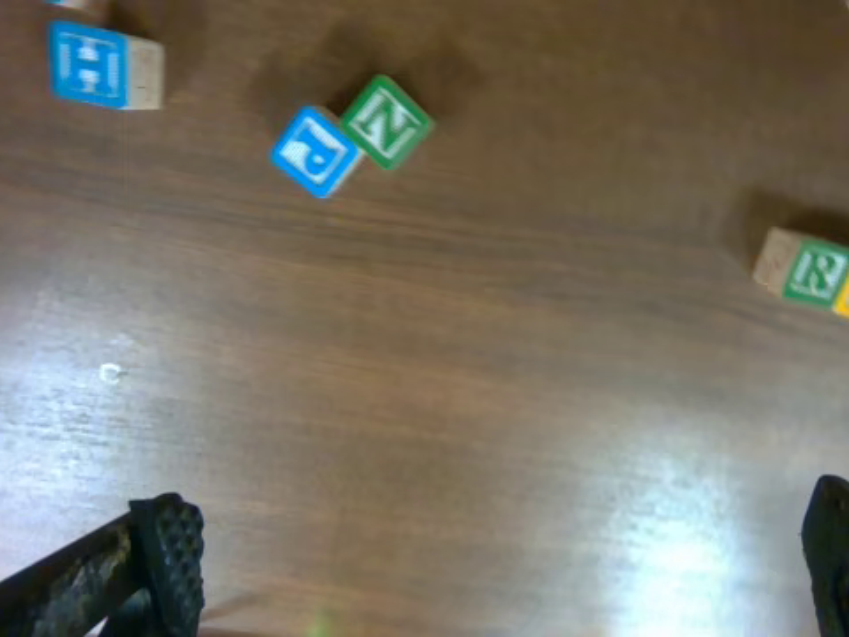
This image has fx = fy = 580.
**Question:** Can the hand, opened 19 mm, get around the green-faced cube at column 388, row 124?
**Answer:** No

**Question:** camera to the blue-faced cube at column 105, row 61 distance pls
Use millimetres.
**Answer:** 241 mm

